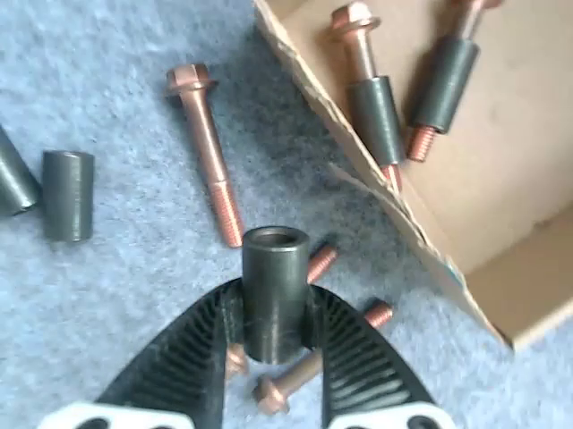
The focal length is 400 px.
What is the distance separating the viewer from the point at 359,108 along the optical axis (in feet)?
0.529

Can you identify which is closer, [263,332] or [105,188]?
[263,332]

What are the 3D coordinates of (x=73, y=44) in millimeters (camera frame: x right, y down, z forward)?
(-89, -68, 162)

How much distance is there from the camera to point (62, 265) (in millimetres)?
178

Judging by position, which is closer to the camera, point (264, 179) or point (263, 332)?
point (263, 332)

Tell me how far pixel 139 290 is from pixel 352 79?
131 millimetres

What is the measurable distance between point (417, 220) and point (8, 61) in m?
0.184

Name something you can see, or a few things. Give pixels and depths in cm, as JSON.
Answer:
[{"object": "cardboard box", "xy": [524, 151], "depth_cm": 18.4}, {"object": "carpet", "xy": [107, 299], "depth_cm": 18.2}]

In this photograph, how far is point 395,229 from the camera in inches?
7.39

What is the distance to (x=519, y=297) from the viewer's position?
0.542 feet

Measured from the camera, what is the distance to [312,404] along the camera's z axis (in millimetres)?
200

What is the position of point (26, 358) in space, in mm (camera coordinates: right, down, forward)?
(-123, 66, 184)

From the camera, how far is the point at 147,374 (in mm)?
84

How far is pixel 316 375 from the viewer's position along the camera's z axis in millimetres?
198

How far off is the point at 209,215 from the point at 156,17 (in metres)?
0.083

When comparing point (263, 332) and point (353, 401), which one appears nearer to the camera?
point (353, 401)

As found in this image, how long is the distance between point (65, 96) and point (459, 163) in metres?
0.170

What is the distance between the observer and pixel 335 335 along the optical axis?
0.328 ft
